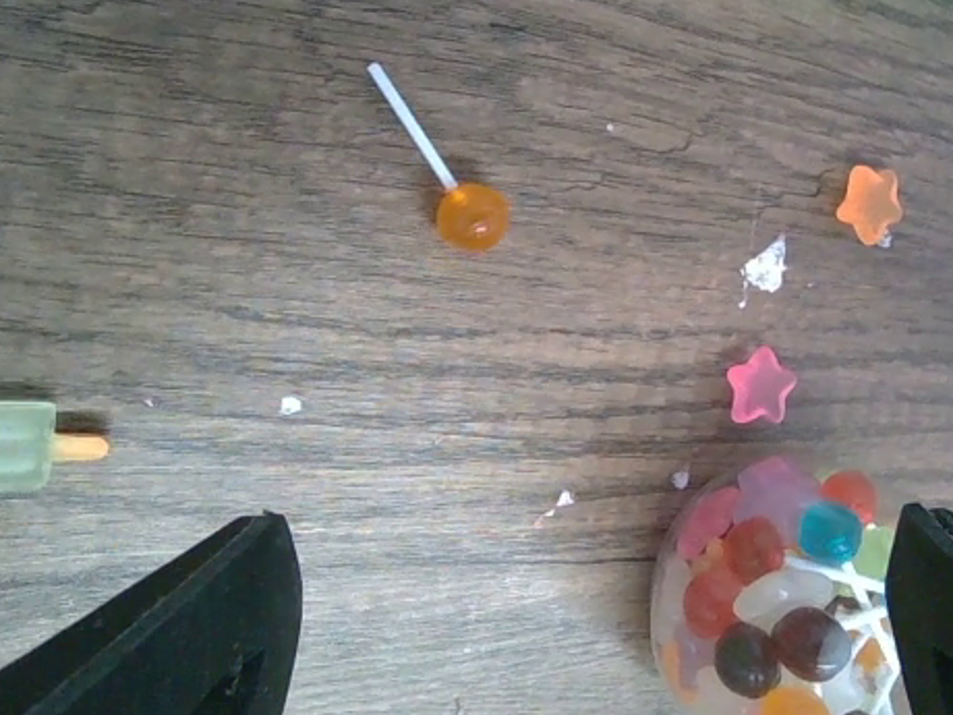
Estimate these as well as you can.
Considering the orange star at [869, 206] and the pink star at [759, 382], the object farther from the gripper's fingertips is the orange star.
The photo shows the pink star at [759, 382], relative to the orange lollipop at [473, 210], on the right.
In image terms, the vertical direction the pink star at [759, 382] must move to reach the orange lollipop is up.
